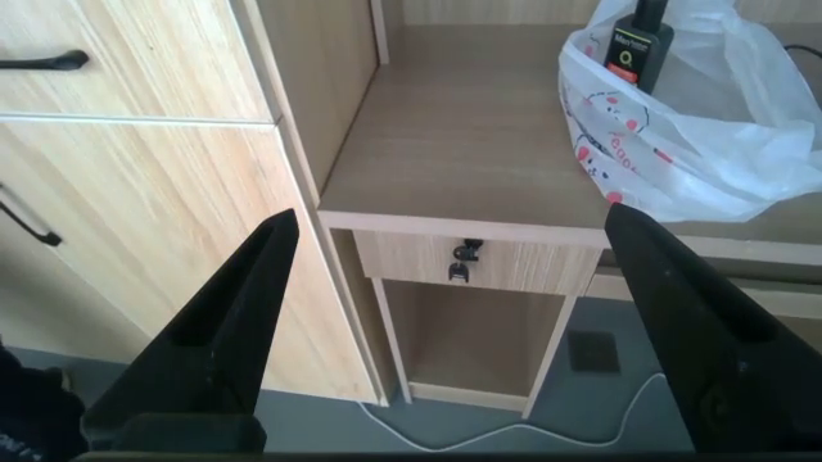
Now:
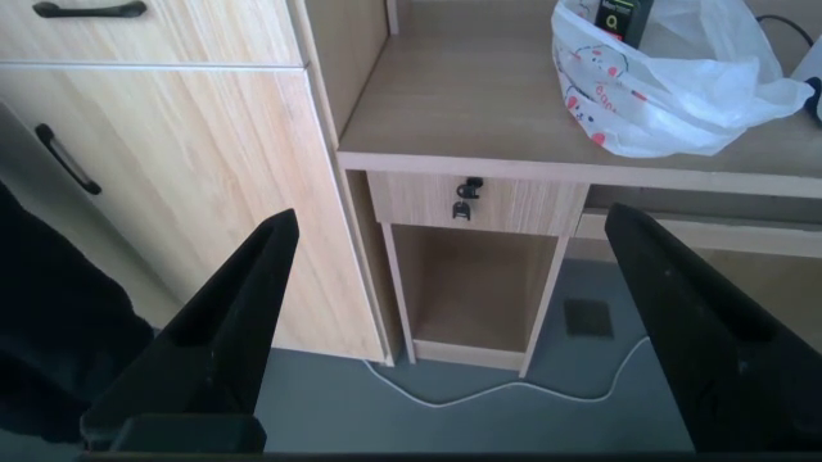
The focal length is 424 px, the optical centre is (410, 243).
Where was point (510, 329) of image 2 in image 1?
[513, 373]
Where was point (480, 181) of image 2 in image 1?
[480, 242]
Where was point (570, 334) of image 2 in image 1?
[575, 369]
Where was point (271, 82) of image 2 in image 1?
[238, 138]
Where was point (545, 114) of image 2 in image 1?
[552, 164]
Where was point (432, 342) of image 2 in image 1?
[429, 384]
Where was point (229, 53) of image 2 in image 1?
[188, 107]
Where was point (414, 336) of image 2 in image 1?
[409, 379]
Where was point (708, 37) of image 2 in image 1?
[735, 76]
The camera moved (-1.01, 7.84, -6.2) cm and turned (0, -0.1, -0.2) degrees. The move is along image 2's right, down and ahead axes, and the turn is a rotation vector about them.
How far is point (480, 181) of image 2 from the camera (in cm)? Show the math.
Same point in image 1: (480, 242)
Lens distortion: small
Corrected for the turn = (480, 242) rotated by (0, 0.1, 0.2) degrees = (481, 242)
Parallax in y = 242 - 181 = 61 px
Pixels from centre = 242 - 243 = -1 px
Depth = (focal length * move down - pixels from centre * move ahead) / parallax = (424 * 7.84 - (-1) * (-6.2)) / 61 = (3324.16 - 6.2) / 61 = 3317.96 / 61 = 54.4 cm
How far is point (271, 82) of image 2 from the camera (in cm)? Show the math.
Same point in image 1: (238, 138)
Lens distortion: small
Corrected for the turn = (238, 138) rotated by (0, 0.1, 0.2) degrees = (239, 137)
Parallax in y = 137 - 82 = 55 px
Pixels from centre = 137 - 243 = -106 px
Depth = (focal length * move down - pixels from centre * move ahead) / parallax = (424 * 7.84 - (-106) * (-6.2)) / 55 = (3324.16 - 657.2) / 55 = 2666.96 / 55 = 48.5 cm
